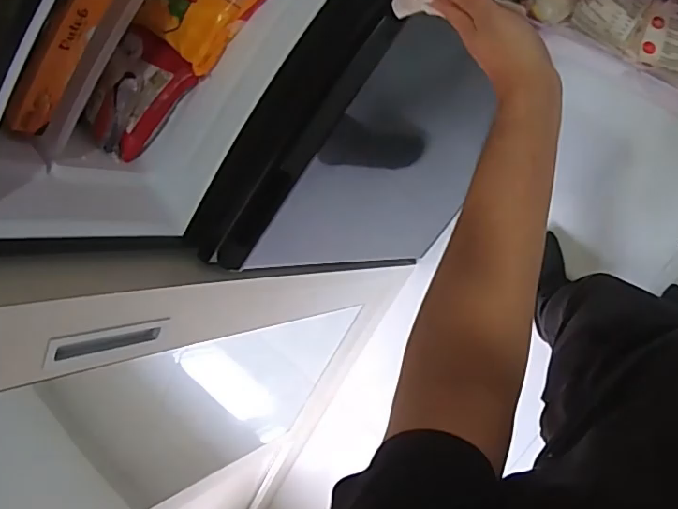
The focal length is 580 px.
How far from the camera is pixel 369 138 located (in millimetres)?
1373

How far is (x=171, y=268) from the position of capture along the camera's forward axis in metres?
0.777

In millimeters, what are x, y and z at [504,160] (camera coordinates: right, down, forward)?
(121, -72, 413)

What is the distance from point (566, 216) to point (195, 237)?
3.022ft

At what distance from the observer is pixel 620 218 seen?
1274mm

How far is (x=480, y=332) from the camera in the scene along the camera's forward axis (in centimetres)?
38.6

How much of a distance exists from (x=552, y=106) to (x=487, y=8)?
0.317ft

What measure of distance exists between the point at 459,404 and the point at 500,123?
0.214 meters

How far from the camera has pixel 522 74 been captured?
1.352 ft

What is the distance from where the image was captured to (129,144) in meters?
0.737

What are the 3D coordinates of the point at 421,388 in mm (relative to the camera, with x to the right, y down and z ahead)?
(55, 91, 380)

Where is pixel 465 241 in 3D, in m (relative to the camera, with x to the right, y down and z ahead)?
(0.091, -0.009, 0.410)

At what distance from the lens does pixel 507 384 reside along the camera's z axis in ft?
1.265

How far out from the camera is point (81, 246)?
72.9 cm

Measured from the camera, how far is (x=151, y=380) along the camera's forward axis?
1994mm
